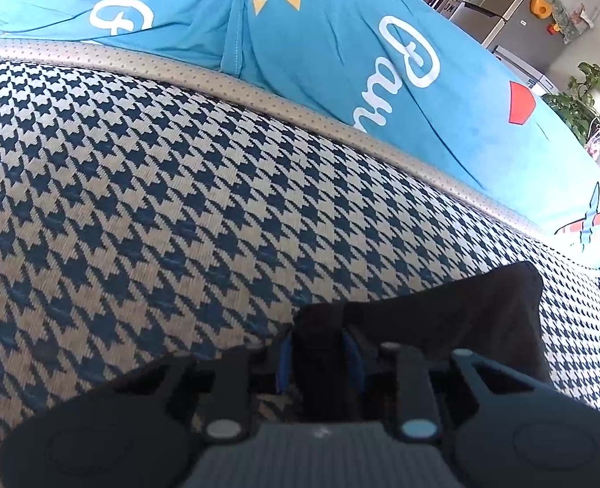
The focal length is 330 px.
* **the spot at pixel column 136, row 259 → the spot at pixel column 156, row 106 length (m):** 0.141
* **3D distance between the spot at pixel column 314, row 57 and the spot at pixel column 333, row 115 (m):** 0.065
* **the spot at pixel column 156, row 106 or the spot at pixel column 422, row 400 nearer camera:** spot at pixel column 422, row 400
* **the spot at pixel column 136, row 259-to-spot at pixel column 333, row 115 depth gap (m):** 0.165
* **dist the spot at pixel column 576, row 268 to the spot at pixel column 422, row 400 (m):** 0.612
* **farther target (the spot at pixel column 307, row 124, the spot at pixel column 576, row 268):** spot at pixel column 576, row 268
* **depth reading for the spot at pixel column 314, row 57 (m):** 0.282
